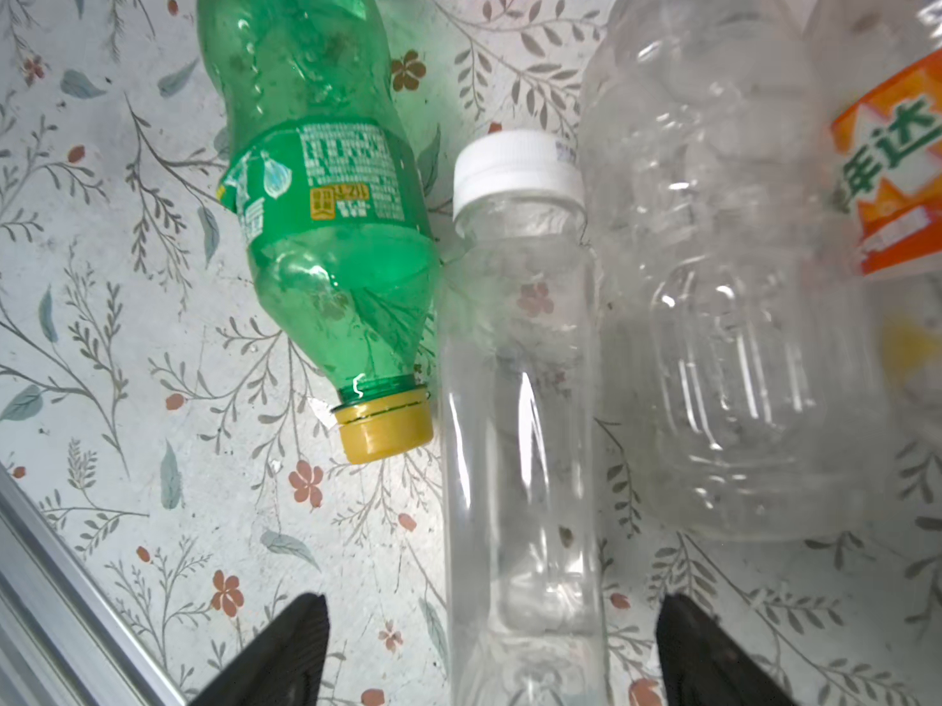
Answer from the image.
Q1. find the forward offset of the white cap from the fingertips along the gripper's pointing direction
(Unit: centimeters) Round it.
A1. Approximately 7 centimeters

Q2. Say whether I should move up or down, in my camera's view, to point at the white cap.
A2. Up

